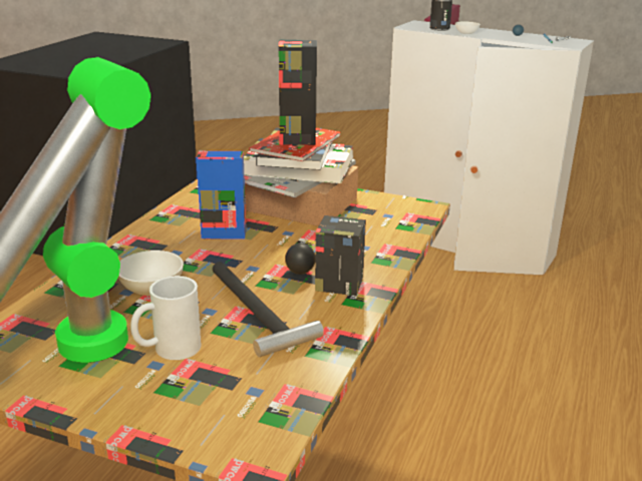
[INFO] range to the mug at <172, 318>: 1.08m
[INFO] closest between the book at <294, 150> and the hammer at <267, 317>: the hammer
[INFO] depth to the ball at <300, 259>: 1.32m
